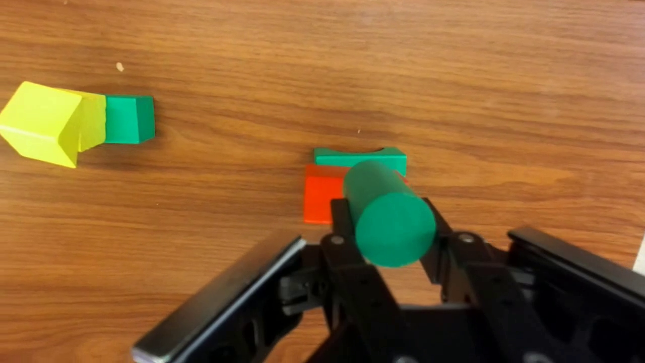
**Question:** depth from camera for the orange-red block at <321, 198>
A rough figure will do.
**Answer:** roughly 213 millimetres

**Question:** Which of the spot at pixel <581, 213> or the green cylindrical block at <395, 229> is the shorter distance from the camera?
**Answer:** the green cylindrical block at <395, 229>

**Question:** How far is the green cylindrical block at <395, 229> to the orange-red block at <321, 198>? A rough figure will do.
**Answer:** roughly 77 millimetres

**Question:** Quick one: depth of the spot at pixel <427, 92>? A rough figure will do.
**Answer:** roughly 260 millimetres

